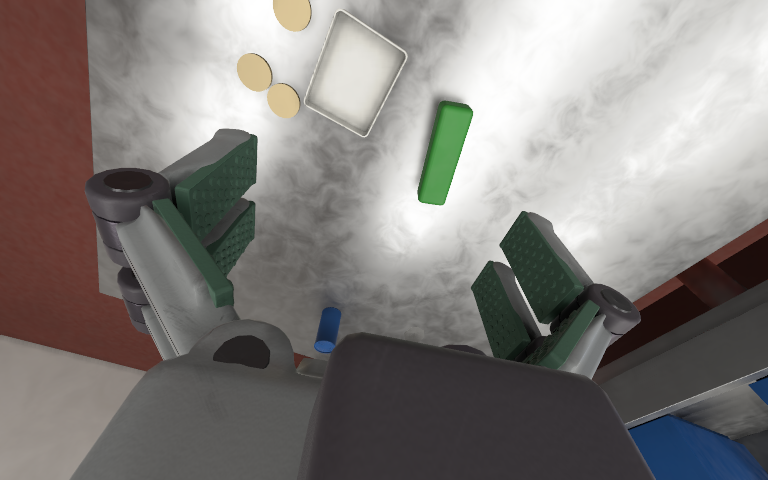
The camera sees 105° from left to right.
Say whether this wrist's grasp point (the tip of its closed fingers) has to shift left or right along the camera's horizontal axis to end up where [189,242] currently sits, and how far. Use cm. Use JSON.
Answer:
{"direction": "left", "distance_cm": 4.1}

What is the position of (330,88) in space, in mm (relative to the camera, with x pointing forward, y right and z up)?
(544, -98, 278)

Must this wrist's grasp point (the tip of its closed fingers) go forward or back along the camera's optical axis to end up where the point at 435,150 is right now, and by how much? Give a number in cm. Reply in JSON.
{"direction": "forward", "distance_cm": 42.6}

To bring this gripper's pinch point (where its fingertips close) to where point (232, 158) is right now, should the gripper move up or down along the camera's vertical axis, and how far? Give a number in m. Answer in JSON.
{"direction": "up", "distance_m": 0.019}

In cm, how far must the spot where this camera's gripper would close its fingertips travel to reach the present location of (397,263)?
67.0

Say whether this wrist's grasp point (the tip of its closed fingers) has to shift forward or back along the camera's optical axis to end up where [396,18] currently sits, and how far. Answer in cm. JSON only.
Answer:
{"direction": "forward", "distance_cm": 34.7}

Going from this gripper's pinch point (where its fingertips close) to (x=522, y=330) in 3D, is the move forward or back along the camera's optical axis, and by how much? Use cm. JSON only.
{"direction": "back", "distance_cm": 2.1}

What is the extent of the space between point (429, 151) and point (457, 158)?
0.056 meters

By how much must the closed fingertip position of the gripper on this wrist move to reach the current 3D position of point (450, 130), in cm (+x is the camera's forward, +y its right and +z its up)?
(40.3, 12.2, 19.2)

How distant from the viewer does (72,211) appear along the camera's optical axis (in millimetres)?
1755

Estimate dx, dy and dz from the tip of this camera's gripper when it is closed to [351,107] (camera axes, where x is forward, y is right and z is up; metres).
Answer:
(0.427, -0.061, 0.244)

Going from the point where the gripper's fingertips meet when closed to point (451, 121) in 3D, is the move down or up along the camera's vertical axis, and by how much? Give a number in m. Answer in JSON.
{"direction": "up", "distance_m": 0.204}

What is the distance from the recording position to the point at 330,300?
89.6cm

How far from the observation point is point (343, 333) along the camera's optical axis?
0.993 m

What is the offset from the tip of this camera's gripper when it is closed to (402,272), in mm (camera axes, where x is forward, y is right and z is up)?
(684, 52, -97)

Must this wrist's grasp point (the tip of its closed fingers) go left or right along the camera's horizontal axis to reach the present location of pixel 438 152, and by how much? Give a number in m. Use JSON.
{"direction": "right", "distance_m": 0.104}

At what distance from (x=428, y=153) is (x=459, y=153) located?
0.196 ft

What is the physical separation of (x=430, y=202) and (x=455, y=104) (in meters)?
0.193

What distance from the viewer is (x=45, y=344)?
8.538 feet

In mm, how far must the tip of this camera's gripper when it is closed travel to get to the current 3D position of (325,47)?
487
